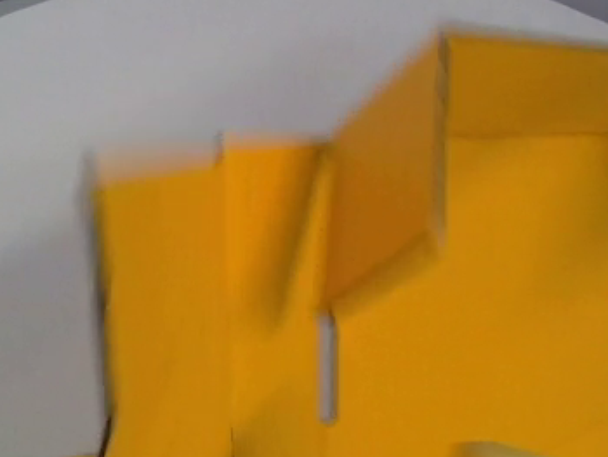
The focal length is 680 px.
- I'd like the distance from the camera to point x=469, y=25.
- Its depth is about 22.3 inches.
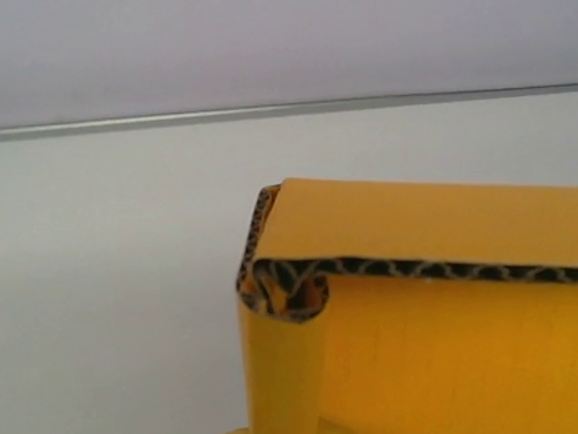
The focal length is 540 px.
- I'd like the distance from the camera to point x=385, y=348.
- Its depth is about 4.8 inches.
